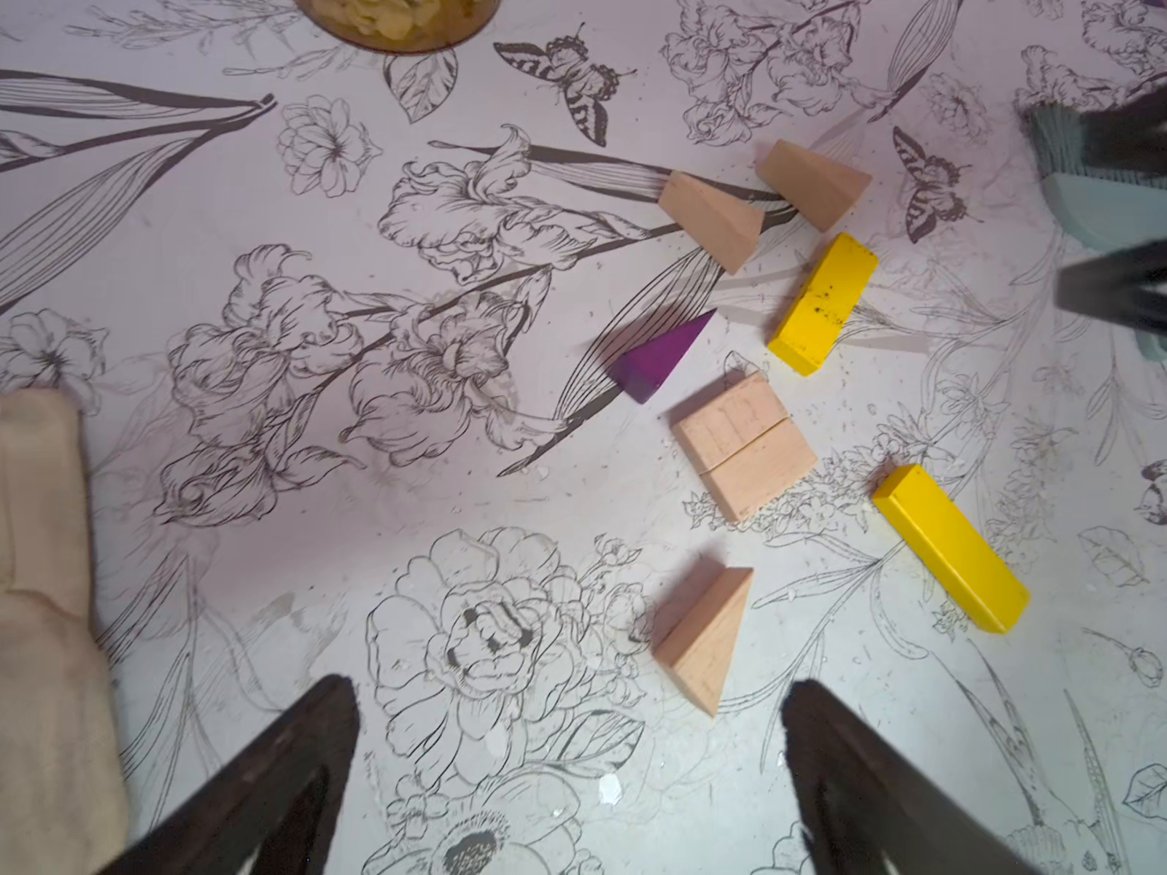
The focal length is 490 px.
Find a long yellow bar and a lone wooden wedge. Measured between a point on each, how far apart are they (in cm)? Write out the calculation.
Long yellow bar: at (948, 545), depth ~ 27.1 cm
Lone wooden wedge: at (704, 636), depth ~ 22.4 cm
Difference in the image plane ~ 15.1 cm
Depth difference = 27.1 - 22.4 = 4.7 cm
Total distance = sqrt(difference in the image plane**2 + depth difference**2) = sqrt(15.1**2 + 4.7**2) = 15.8 cm
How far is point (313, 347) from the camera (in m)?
0.258
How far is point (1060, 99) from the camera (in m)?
0.403
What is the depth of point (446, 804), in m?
0.218
